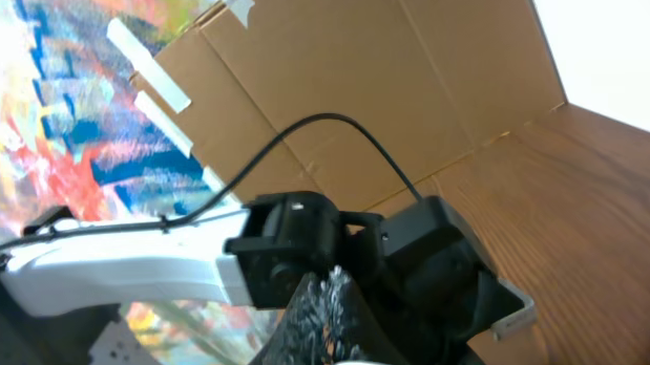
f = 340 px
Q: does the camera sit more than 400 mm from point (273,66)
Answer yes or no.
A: Yes
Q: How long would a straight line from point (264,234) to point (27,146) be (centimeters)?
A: roughly 97.2 cm
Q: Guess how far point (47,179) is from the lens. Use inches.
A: The depth is 35.5 in.
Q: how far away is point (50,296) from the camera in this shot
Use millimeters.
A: The depth is 234 mm.
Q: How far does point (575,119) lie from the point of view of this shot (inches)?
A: It's about 28.5 in away.
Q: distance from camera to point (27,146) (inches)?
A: Estimated at 33.8 in.
